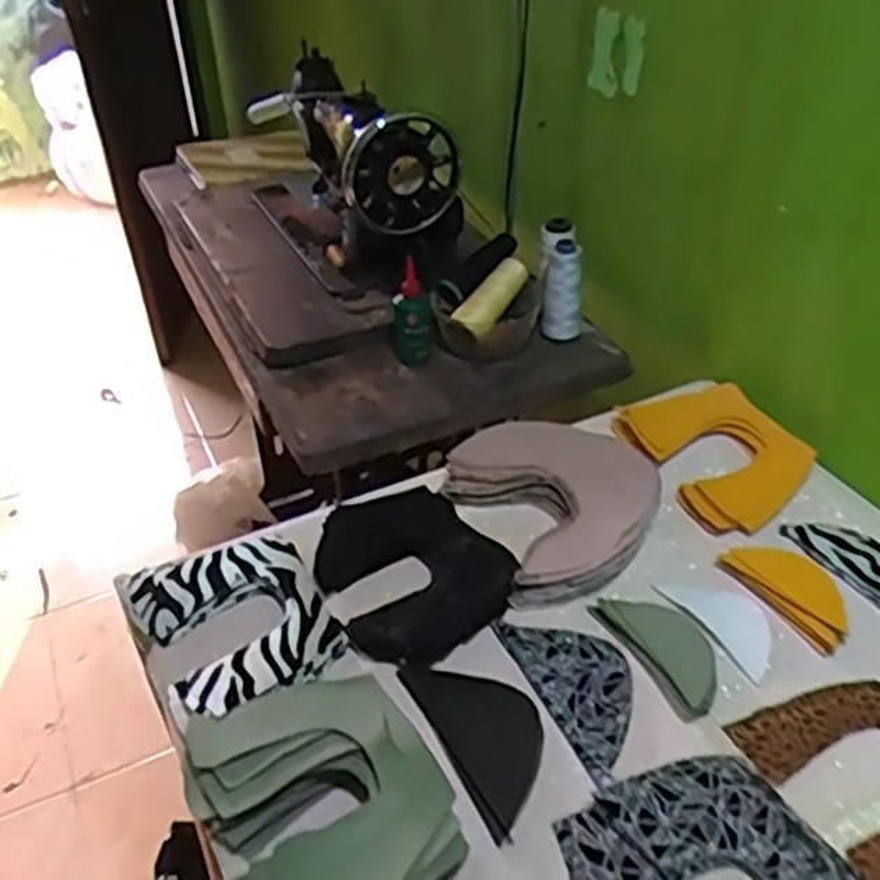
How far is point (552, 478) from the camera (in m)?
0.757
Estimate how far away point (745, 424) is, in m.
0.812
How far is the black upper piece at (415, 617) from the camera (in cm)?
73.0
